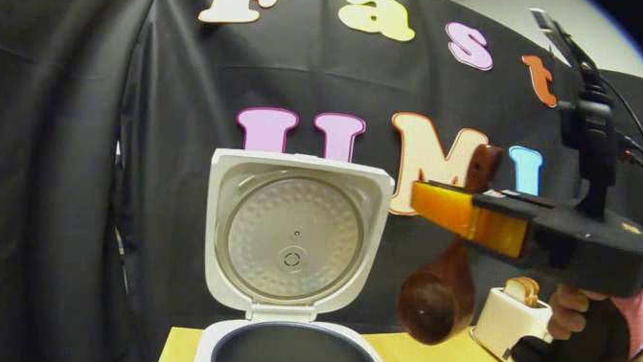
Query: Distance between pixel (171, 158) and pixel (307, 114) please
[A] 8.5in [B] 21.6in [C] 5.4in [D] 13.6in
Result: D
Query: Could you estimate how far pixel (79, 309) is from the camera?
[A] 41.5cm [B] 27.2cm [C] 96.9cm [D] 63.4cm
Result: A
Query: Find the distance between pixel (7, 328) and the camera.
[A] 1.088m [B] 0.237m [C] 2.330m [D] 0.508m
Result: B
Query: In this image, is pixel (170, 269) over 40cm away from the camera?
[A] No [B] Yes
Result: B
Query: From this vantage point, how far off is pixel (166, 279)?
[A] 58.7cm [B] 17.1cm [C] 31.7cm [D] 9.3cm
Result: A
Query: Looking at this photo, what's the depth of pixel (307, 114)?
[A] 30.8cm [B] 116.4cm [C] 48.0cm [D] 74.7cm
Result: D
